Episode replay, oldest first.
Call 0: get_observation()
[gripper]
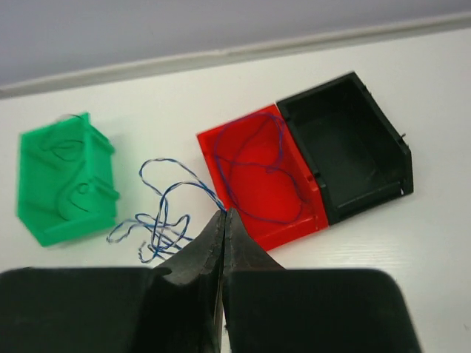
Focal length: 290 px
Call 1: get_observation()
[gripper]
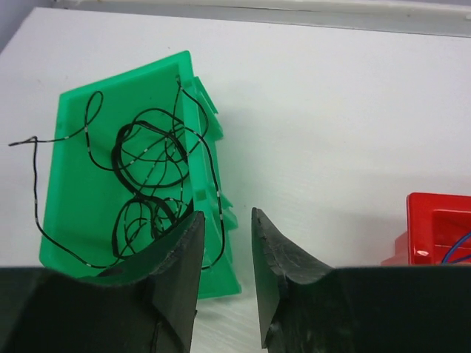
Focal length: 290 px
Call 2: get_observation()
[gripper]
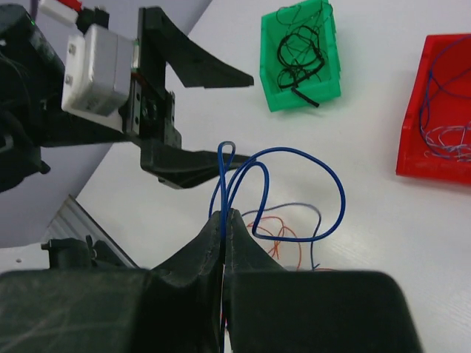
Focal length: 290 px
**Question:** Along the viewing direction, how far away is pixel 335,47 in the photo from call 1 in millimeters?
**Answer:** ~289 mm

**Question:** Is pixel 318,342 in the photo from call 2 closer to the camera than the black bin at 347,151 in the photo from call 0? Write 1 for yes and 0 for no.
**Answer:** 1

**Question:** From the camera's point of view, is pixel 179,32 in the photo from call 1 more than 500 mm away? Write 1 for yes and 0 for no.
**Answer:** 0

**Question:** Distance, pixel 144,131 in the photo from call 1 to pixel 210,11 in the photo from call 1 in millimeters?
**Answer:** ~202 mm

